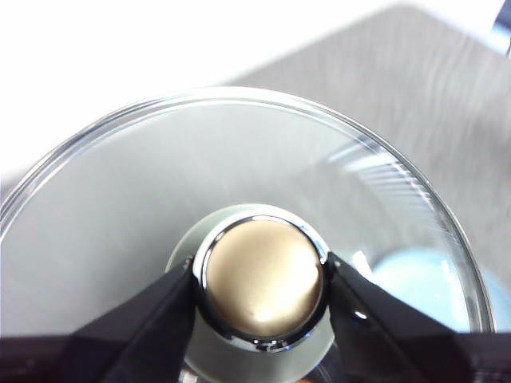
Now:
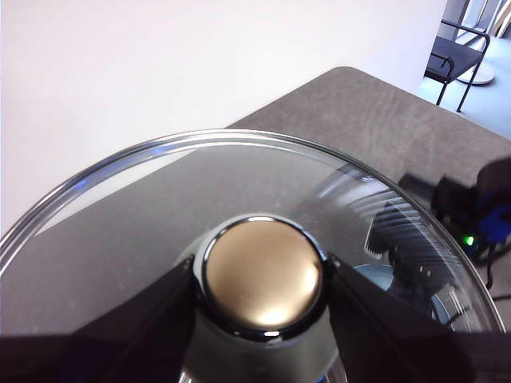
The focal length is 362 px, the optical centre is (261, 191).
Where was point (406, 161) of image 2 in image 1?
[476, 121]
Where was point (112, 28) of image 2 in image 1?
out of view
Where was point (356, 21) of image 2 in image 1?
out of view
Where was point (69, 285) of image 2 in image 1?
[68, 236]
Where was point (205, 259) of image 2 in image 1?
moved
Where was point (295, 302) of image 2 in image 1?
moved
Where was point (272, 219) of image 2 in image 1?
moved
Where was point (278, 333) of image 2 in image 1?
moved
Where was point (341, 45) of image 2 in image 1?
out of view
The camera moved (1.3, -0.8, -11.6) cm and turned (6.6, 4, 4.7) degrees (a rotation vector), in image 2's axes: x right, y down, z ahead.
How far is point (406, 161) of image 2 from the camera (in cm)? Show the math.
In image 1: (476, 121)
Lens distortion: small
Corrected for the turn = (476, 121) rotated by (-6.6, -4, -4.7) degrees = (435, 150)
Shift in x = 435 - 406 = 29 px
Pixels from centre = 435 - 261 = 174 px
Depth = (focal length * move right - pixels from centre * move ahead) / shift = (362 * 1.3 - 174 * (-11.6)) / 29 = (470.6 - (-2018.4)) / 29 = 2489 / 29 = 85.8 cm
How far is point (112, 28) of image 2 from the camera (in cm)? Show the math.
In image 1: out of view, so can't triangulate
Depth by eye: about 62.8 cm
